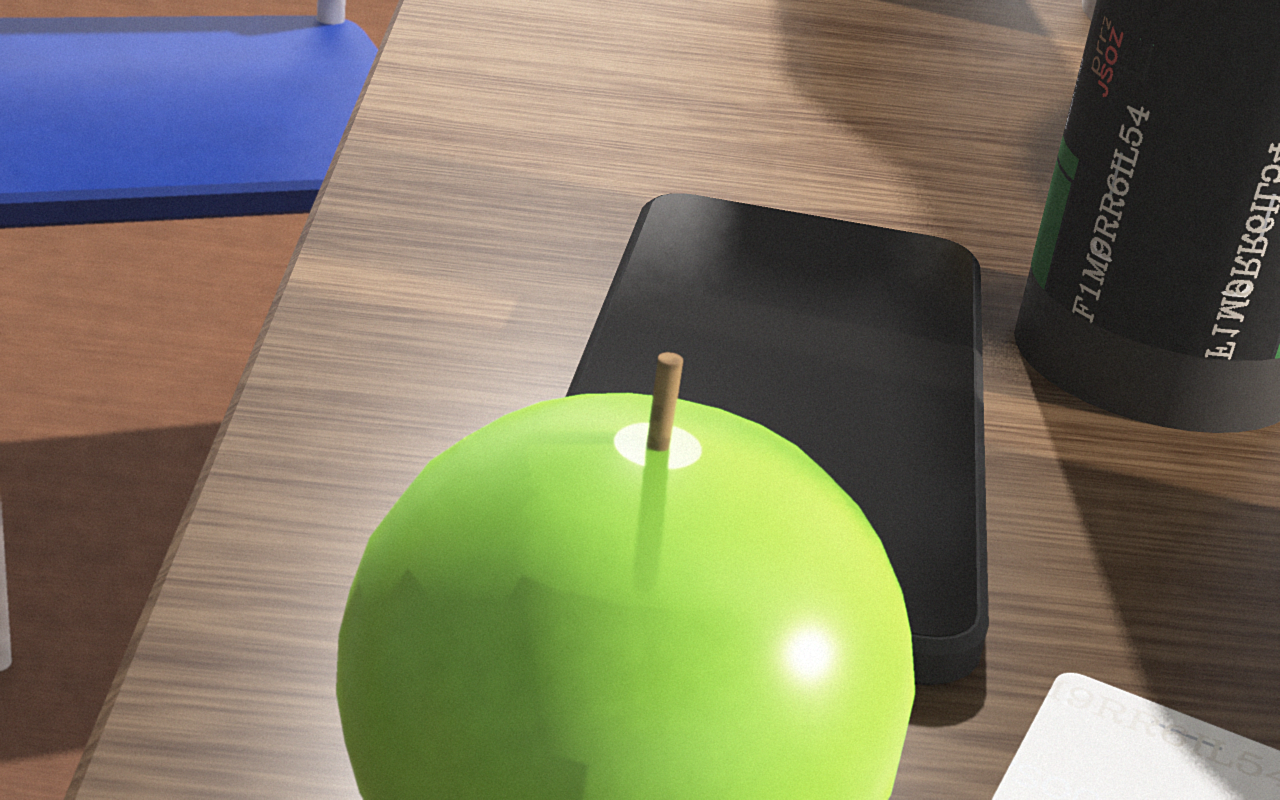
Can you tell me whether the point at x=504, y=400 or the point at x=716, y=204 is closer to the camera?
the point at x=504, y=400
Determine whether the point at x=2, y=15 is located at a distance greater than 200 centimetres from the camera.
yes
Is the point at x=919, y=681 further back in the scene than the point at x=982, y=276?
no
